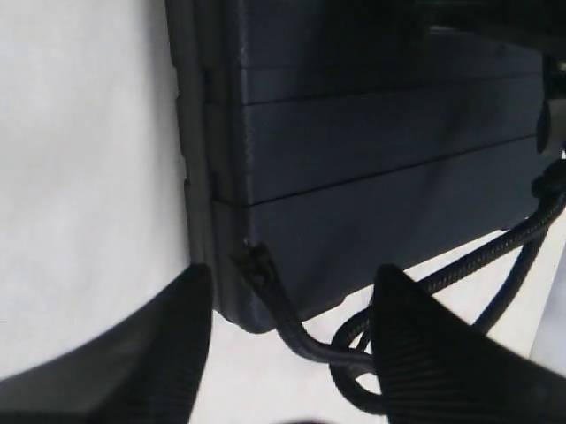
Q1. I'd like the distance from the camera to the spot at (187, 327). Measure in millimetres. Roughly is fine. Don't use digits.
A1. Ninety-two millimetres

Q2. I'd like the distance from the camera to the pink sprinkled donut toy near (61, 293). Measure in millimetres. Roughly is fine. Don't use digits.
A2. Not in this picture

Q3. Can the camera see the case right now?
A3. Yes

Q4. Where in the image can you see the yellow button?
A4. Not in this picture

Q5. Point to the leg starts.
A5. No leg starts visible

